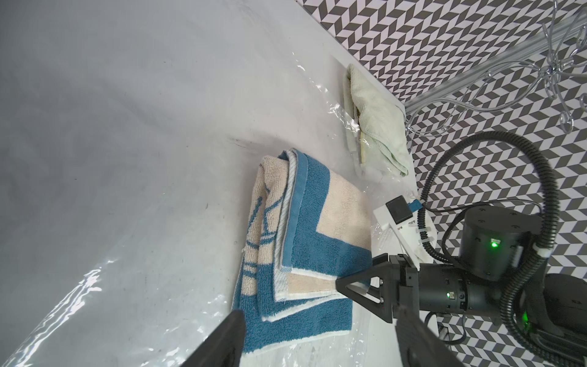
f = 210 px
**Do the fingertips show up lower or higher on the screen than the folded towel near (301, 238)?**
The fingertips are lower in the frame.

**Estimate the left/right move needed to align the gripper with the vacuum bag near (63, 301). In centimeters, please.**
Approximately 16.8 centimeters left.

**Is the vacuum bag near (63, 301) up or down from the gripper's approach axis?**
For pointing at the vacuum bag near (63, 301), the required vertical shift in the tool frame is down.

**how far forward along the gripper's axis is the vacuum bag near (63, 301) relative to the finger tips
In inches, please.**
Around 1.3 inches to go.

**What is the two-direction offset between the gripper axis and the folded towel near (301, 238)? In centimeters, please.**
Move the gripper 0.1 centimeters right and 6.3 centimeters down.

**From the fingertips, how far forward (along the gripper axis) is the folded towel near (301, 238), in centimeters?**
I'd say 12.0 centimeters.

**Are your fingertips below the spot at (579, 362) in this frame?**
No.

